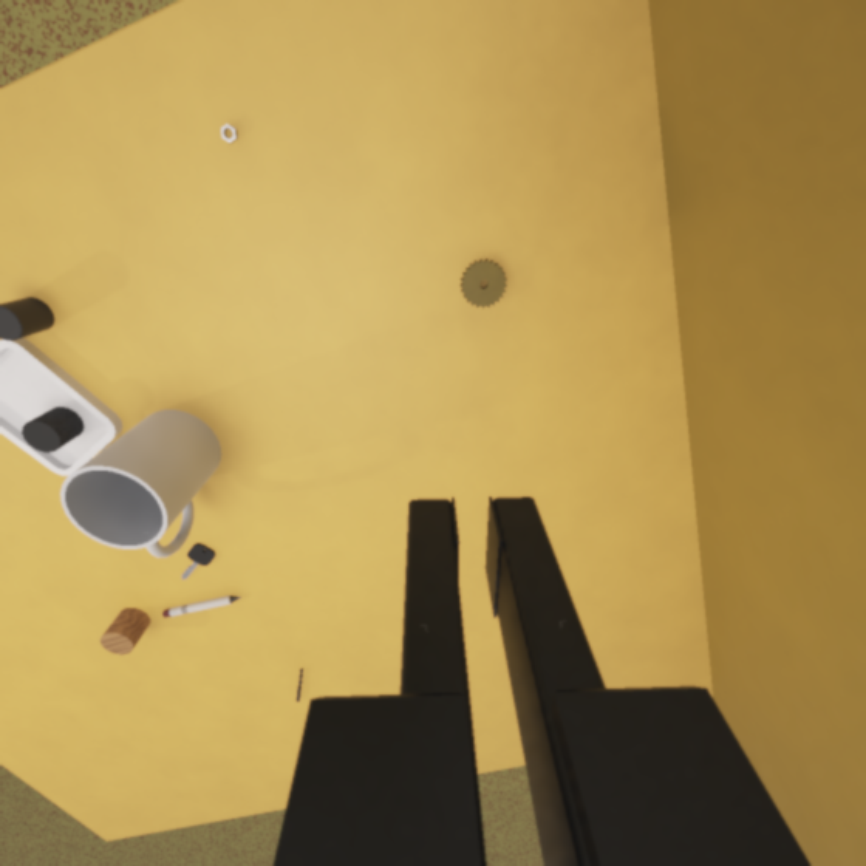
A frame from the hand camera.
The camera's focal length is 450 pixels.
Prompt: How far must I translate sideways so my jaws align with the cylinder at (23, 317), in m? Answer in a sentence.
Response: To be in line with the cylinder at (23, 317), the fingertips should slide 0.322 m to the left.

Prompt: How far ahead of the fingertips is the cap, measured along the gripper's pointing direction, in m? Answer in a sentence.
Response: Along where the gripper points, the separation between its tips and the cap is 0.273 m.

Prompt: How far is it from the fingertips to the mug, in m? Answer in a sentence.
Response: Measured at the fingertips, my distance to the mug is 0.336 m.

Prompt: alignment move for the spot at pixel (671, 92), in m? Answer in a sentence.
Response: Relative to where the gripper currently aims, the spot at pixel (671, 92) lies 0.152 m to the right and 0.135 m up.

Prompt: In this picture, the spot at pixel (777, 410) is left of the gripper or right? Answer in a sentence.
Response: With the gripper as reference, the spot at pixel (777, 410) sits to the right.

Prompt: Find the distance between the nut and the camera. In m, please. Answer in a sentence.
Response: The range from the camera to the nut is 0.320 m.

Prompt: How far up or down in the gripper frame must the TCP shift to be aligned with the nut, in m? Answer in a sentence.
Response: In the end effector frame, the vertical misalignment between the approach axis and the nut is 0.112 m up.

Prompt: Before approaching the gear, how far must I move horizontally and vertically to be lined up, in m? Answer in a sentence.
Response: To aim the arm at the gear, jog it 0.036 m to the right and 0.020 m up.

